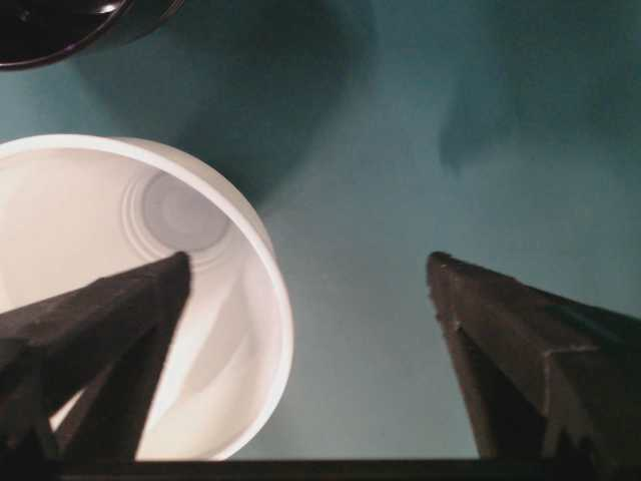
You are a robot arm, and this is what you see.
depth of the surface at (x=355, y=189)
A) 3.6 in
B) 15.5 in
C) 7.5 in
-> C
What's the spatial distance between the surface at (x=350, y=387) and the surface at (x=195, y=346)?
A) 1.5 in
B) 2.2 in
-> B
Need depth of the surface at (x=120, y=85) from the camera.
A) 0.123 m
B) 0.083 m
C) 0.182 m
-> C
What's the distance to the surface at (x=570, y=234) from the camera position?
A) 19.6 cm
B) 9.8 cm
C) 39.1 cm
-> A
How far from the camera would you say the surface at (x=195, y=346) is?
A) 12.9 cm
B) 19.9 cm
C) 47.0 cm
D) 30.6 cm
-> B
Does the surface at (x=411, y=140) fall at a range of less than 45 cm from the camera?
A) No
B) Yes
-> B
